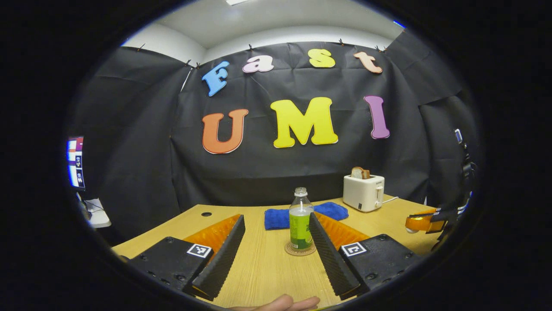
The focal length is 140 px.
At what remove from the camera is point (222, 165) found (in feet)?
2.216

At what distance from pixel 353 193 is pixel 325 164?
0.209 metres

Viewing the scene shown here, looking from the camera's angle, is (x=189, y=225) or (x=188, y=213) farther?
(x=188, y=213)

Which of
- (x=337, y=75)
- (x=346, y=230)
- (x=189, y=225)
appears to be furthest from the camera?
(x=337, y=75)

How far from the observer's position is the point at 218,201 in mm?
680

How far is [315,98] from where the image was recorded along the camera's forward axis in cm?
64.0

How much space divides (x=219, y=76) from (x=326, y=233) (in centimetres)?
109.4

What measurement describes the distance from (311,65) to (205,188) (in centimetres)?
107.0

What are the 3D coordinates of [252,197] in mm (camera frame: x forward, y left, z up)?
(661, 118, -233)

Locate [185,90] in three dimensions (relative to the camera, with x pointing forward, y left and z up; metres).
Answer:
(0.776, 0.713, 0.600)

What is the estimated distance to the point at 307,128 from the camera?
636 mm

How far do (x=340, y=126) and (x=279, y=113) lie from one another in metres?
0.322

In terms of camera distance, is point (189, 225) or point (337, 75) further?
point (337, 75)

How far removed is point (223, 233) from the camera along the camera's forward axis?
0.321 ft

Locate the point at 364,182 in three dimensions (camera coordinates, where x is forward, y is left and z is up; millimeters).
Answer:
(436, -339, -111)

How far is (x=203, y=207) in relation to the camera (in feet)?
2.012

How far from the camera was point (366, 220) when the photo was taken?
36.4 centimetres

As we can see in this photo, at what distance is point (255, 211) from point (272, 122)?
0.498m

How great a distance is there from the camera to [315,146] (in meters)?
0.630

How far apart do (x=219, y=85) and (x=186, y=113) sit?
0.318 m

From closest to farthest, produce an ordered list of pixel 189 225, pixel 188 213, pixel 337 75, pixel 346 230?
pixel 346 230 < pixel 189 225 < pixel 188 213 < pixel 337 75

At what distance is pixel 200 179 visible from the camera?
687 mm

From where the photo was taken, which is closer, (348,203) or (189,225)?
(189,225)
